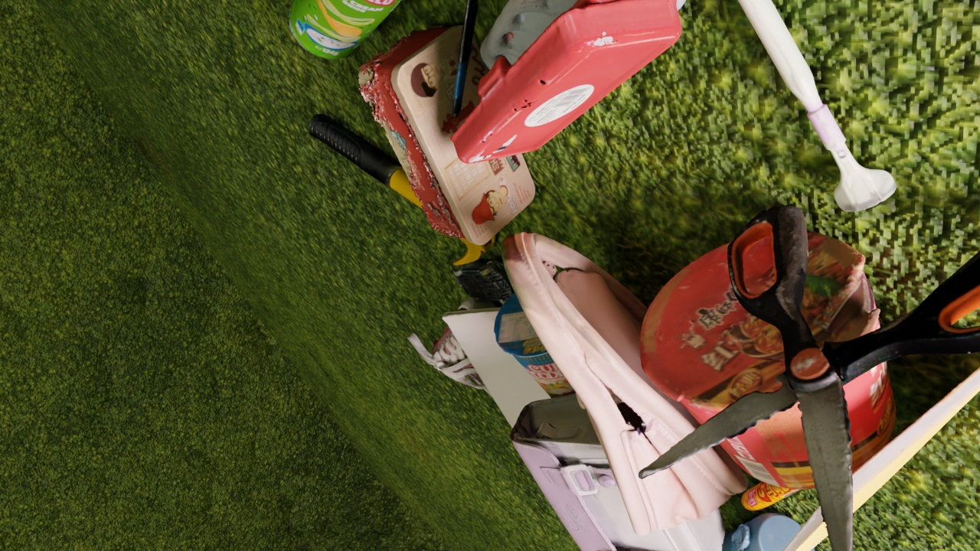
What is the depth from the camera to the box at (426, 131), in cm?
59.5
